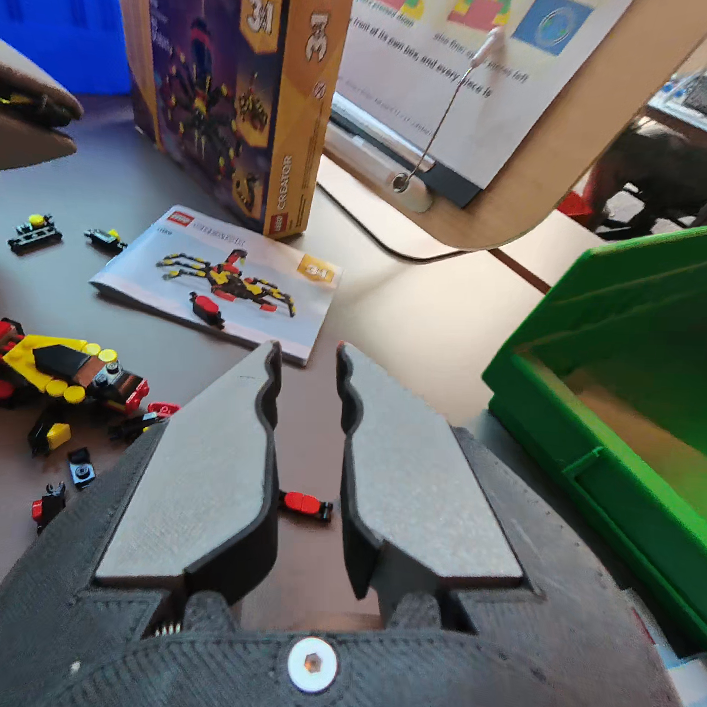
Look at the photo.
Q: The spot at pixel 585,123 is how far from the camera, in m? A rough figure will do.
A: 0.24
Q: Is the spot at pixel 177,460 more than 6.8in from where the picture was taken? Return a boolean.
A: False
